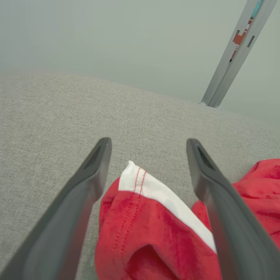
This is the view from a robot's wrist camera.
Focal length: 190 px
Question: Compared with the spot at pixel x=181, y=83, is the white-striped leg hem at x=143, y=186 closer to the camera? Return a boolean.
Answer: true

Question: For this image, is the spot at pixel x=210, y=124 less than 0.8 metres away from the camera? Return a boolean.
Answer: true

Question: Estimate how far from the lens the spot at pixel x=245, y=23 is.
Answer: Approximately 0.544 metres.

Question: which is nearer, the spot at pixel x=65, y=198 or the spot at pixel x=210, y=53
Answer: I'd say the spot at pixel x=65, y=198.

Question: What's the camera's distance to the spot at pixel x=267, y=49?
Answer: Close to 0.580 metres.

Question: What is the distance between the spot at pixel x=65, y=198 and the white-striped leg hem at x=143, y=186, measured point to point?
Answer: I get 0.078 metres.

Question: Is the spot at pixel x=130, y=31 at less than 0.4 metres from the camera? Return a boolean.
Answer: false

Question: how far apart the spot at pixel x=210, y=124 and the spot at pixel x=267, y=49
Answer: The distance is about 0.455 metres.

